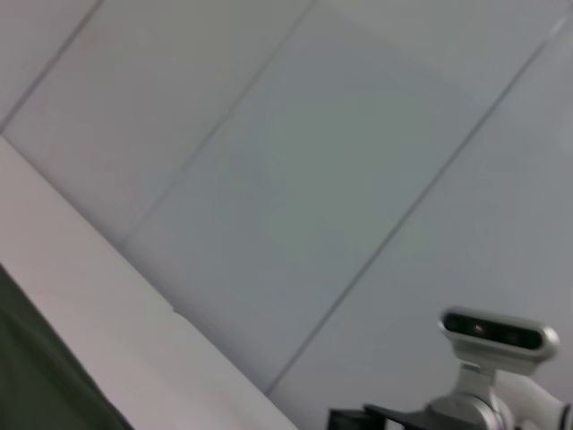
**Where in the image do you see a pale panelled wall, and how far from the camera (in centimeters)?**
(312, 160), 100cm

